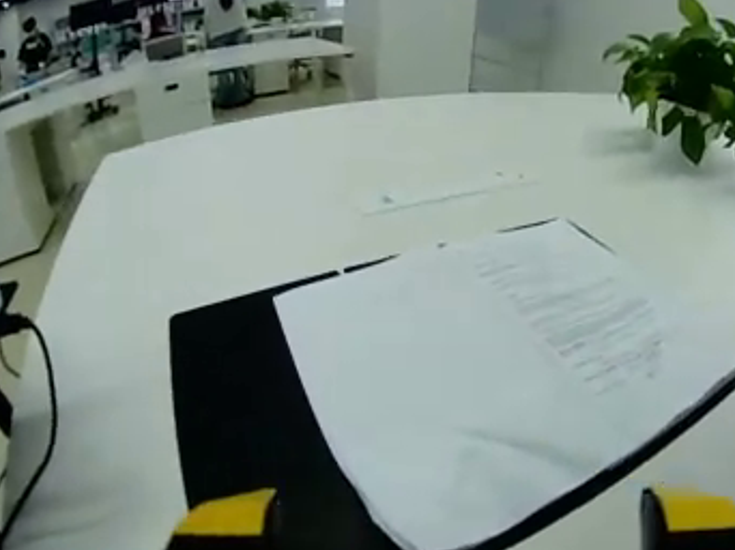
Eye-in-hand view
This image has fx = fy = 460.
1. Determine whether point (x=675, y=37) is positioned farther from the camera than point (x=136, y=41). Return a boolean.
false
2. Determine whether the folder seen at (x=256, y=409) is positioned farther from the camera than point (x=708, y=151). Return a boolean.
false
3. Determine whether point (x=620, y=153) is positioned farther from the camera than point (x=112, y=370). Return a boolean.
true
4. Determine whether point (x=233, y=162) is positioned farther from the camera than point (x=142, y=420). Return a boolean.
true
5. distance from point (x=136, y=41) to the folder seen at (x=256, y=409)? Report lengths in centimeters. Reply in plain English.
Straight line: 564.2 centimeters.
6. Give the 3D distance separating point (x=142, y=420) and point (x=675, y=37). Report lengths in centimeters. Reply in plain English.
Just about 106.1 centimeters.
